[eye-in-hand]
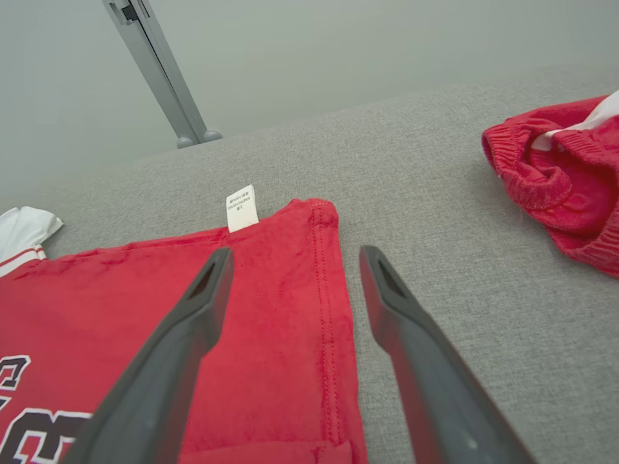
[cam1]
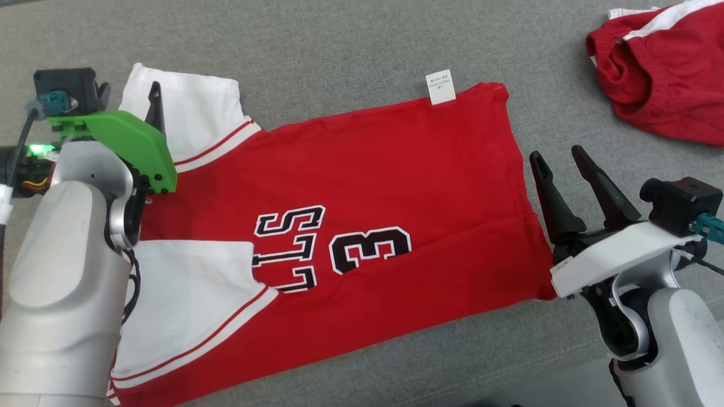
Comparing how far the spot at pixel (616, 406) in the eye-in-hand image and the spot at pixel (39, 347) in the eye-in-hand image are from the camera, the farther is the spot at pixel (39, 347) in the eye-in-hand image.
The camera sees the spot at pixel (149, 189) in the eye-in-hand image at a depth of 0.330m.
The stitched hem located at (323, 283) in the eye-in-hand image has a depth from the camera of 0.205m.
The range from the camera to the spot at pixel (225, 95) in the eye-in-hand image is 0.633m.
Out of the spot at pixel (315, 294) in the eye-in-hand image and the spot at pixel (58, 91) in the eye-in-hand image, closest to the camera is the spot at pixel (315, 294) in the eye-in-hand image.
